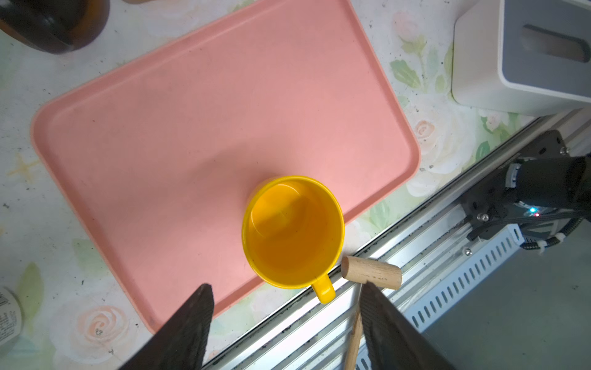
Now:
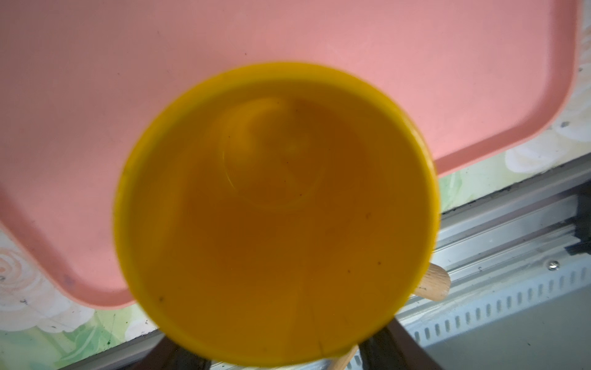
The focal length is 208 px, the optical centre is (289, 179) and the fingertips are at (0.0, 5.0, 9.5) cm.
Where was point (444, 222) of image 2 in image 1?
[391, 234]
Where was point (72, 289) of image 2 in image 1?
[154, 327]
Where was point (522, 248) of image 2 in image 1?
[445, 244]
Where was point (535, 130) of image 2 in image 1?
[412, 172]
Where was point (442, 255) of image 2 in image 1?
[397, 258]
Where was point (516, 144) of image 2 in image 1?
[405, 181]
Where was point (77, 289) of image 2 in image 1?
[156, 327]
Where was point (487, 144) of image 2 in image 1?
[392, 184]
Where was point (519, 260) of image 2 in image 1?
[446, 252]
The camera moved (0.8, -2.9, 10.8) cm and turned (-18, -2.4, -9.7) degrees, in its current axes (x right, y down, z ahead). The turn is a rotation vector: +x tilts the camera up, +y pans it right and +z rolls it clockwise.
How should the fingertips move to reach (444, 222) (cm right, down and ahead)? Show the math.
Same point in image 1: (391, 234)
Lens distortion: small
Corrected for the turn = (391, 234) rotated by (18, 2.4, 9.7) degrees = (392, 185)
Shift in x = 392 − 444 = -52 px
Pixels from centre = 392 − 289 = 103 px
Depth = (focal length × move right − pixels from centre × move ahead) ÷ shift = (208 × 0.8 − 103 × 10.8) ÷ (-52) = (166.4 − 1112.4) ÷ (-52) = -946 ÷ (-52) = 18.2 cm
Right of the camera ≈ 13.6 cm
Down from the camera ≈ 3.6 cm
From the fingertips = (right, down, depth) − fingertips = (13.6, 3.6, 18.2) − (0.0, 5.0, 9.5) = (13.6, -1.4, 8.7) cm
If I closed now, would that point be between the fingertips? no
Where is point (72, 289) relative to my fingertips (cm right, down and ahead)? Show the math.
Same point in image 1: (154, 327)
Lens distortion: small
Corrected for the turn = (154, 327) rotated by (18, 2.4, 9.7) degrees = (168, 223)
Shift in x = 168 − 72 = 96 px
Pixels from centre = 168 − 289 = -121 px
Depth = (focal length × move right − pixels from centre × move ahead) ÷ shift = (208 × 0.8 − (-121) × 10.8) ÷ 96 = (166.4 − (-1306.8)) ÷ 96 = 1473.2 ÷ 96 = 15.3 cm
Right of the camera ≈ -16.0 cm
Down from the camera ≈ 7.7 cm
From the fingertips = (right, down, depth) − fingertips = (-16.0, 7.7, 15.3) − (0.0, 5.0, 9.5) = (-16.0, 2.7, 5.8) cm
If I closed now, would that point be between the fingertips? no
